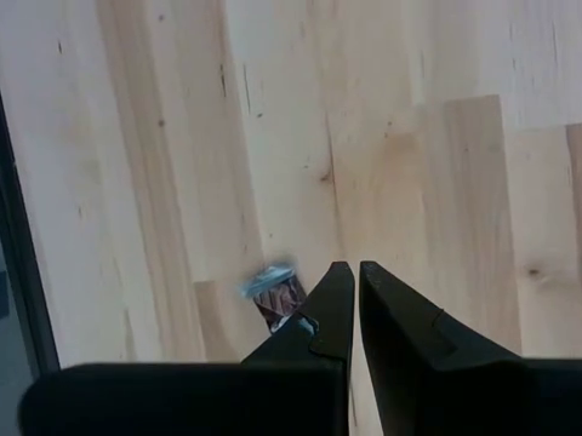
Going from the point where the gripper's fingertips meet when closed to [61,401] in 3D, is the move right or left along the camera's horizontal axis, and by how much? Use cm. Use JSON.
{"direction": "left", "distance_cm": 4.1}

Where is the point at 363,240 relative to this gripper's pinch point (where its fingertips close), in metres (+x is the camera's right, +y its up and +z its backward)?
(0.019, 0.006, -0.102)

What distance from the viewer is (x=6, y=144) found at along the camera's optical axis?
242 mm

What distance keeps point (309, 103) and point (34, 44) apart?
0.160 metres

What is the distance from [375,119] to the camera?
0.200 meters

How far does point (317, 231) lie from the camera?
0.214m

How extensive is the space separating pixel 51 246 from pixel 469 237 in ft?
0.789

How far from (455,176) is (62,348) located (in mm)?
254

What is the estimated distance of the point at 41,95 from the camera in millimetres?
235

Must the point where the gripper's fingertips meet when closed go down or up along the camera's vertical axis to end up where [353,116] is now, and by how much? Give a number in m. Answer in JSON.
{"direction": "up", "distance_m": 0.070}

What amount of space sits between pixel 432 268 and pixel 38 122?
237 mm

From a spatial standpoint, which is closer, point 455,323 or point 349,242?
point 455,323

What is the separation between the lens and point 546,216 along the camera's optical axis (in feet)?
0.622

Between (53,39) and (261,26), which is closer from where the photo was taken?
(261,26)

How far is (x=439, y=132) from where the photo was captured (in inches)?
7.67

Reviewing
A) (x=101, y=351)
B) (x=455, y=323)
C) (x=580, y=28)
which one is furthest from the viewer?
(x=101, y=351)

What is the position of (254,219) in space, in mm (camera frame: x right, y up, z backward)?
(-20, -1, -220)

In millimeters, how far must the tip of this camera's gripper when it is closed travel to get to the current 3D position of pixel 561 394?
74

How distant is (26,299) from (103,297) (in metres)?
0.051

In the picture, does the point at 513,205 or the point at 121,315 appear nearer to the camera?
the point at 513,205

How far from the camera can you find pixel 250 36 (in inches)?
8.17

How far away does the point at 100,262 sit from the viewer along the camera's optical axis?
24.2 centimetres

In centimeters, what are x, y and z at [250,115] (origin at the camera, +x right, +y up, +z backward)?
(-2.1, 5.5, -21.3)

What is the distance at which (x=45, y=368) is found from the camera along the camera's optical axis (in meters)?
0.258

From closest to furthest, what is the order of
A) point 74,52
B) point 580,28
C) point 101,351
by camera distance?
point 580,28 < point 74,52 < point 101,351

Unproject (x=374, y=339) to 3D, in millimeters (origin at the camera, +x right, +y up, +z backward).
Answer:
(19, -28, -90)

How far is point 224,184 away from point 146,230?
5.5 centimetres
